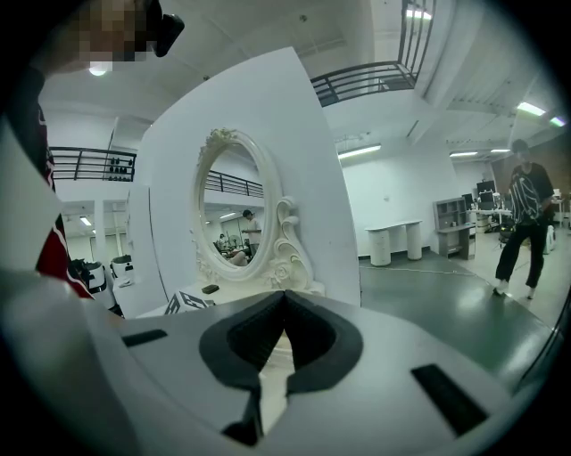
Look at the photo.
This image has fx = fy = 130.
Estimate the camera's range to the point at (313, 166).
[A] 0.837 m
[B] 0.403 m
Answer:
[B]
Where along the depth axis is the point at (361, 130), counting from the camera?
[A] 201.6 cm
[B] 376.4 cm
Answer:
[A]
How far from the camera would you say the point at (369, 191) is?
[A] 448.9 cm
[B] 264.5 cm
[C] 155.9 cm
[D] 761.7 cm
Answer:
[B]
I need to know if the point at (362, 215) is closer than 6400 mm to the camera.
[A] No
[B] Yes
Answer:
[B]
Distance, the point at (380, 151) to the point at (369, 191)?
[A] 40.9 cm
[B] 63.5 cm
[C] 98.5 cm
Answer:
[C]
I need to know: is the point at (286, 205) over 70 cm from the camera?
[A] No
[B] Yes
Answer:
[A]
